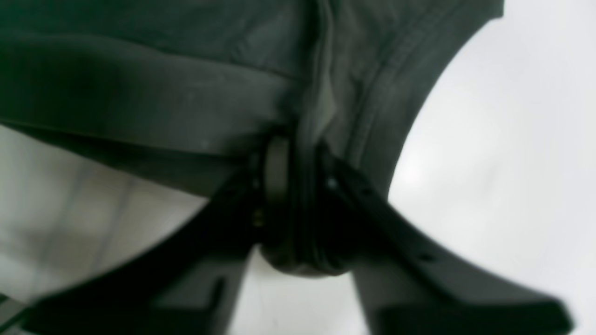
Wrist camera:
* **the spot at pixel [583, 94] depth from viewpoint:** 18.9 cm
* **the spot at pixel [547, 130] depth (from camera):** 18.9 cm
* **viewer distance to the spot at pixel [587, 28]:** 18.4 cm
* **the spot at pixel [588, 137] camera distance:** 19.3 cm
